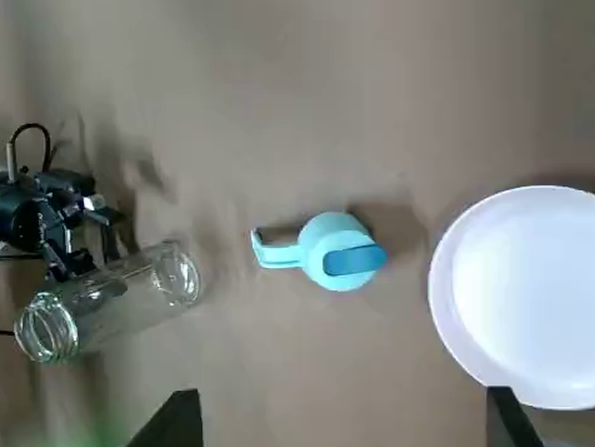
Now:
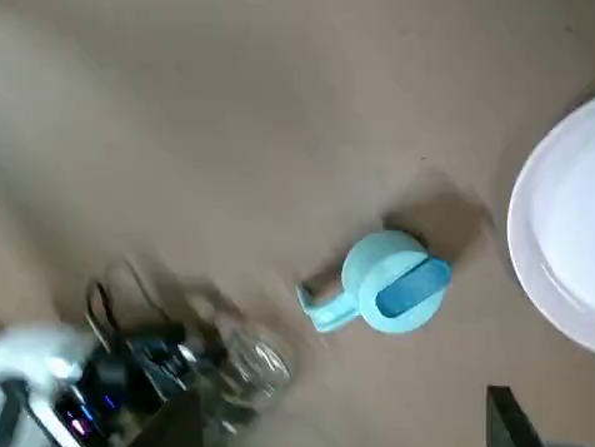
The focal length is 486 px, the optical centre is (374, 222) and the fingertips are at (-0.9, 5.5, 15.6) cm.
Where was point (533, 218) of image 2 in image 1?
[455, 253]
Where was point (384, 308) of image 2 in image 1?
[327, 266]
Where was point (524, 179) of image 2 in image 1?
[460, 222]
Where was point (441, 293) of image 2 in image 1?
[372, 273]
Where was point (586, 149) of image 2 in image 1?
[508, 219]
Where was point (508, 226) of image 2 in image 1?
[436, 251]
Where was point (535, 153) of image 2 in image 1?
[475, 206]
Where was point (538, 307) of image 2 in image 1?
[433, 318]
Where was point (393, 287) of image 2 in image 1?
[339, 253]
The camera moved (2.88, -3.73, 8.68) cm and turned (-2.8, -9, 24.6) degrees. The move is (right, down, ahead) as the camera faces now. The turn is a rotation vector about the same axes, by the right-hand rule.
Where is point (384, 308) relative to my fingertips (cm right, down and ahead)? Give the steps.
Same point in image 1: (327, 266)
Lens distortion: small
Corrected for the turn = (327, 266) rotated by (2.8, 9, -24.6) degrees = (419, 242)
Shift in y = 242 − 308 = -66 px
Pixels from centre = 242 − 222 = 20 px
Depth = (focal length × move down − pixels from centre × move ahead) / shift = (486 × (-3.73) − 20 × 8.68) / (-66) = (-1812.78 − 173.6) / (-66) = -1986.38 / (-66) = 30.1 cm
Right of the camera = (x − centre x) × depth / focal length = (384 − 374) × 30.1 / 486 = 0.6 cm
Down from the camera = (y − centre y) × depth / focal length = (308 − 222) × 30.1 / 486 = 5.3 cm
From the fingertips = (right, down, depth) − fingertips = (0.6, 5.3, 30.1) − (-0.9, 5.5, 15.6) = (1.5, -0.2, 14.5) cm
Would closing now pinch that exact spot? no
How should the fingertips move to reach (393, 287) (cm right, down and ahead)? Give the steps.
Same point in image 1: (339, 253)
Lens distortion: small
Corrected for the turn = (339, 253) rotated by (2.8, 9, -24.6) degrees = (424, 226)
Shift in y = 226 − 287 = -61 px
Pixels from centre = 226 − 222 = 4 px
Depth = (focal length × move down − pixels from centre × move ahead) / shift = (486 × (-3.73) − 4 × 8.68) / (-61) = (-1812.78 − 34.72) / (-61) = -1847.5 / (-61) = 30.3 cm
Right of the camera = (x − centre x) × depth / focal length = (393 − 374) × 30.3 / 486 = 1.2 cm
Down from the camera = (y − centre y) × depth / focal length = (287 − 222) × 30.3 / 486 = 4.1 cm
From the fingertips = (right, down, depth) − fingertips = (1.2, 4.1, 30.3) − (-0.9, 5.5, 15.6) = (2.1, -1.4, 14.7) cm
Would closing now pinch that exact spot? no
